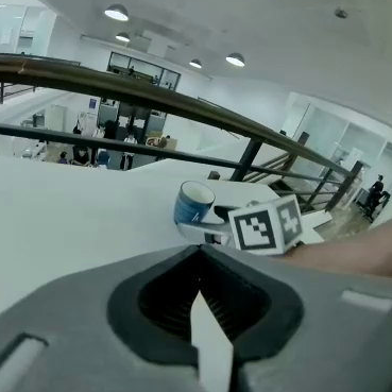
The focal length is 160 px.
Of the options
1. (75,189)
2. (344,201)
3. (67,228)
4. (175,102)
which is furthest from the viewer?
(344,201)

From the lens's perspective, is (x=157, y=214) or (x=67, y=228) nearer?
(x=67, y=228)

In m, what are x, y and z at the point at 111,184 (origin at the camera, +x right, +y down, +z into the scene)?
(-0.227, -0.027, 0.407)

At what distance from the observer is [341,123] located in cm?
353.4

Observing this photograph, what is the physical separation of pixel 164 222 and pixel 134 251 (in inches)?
4.07

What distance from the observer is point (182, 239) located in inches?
14.20

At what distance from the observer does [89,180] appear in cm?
38.2

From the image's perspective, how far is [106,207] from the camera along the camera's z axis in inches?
13.54

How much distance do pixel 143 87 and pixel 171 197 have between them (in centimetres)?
34.7

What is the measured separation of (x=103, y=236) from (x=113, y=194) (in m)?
0.125

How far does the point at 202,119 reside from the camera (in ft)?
1.816

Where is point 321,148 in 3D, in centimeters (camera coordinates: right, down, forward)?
(397.4, -138.5, 412.2)

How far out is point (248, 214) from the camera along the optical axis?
0.711 ft

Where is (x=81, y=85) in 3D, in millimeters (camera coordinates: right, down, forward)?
(-333, -301, 333)

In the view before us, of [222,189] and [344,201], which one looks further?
[344,201]

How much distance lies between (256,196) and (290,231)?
0.513 metres

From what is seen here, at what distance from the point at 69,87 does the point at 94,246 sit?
1.443ft

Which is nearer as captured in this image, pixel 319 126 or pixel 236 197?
pixel 236 197

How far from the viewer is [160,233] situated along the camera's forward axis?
1.159ft

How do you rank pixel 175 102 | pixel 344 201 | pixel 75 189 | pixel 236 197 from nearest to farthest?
pixel 75 189 < pixel 175 102 < pixel 236 197 < pixel 344 201

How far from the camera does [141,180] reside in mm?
469

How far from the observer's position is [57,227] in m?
0.252

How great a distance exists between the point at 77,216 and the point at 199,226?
0.820ft
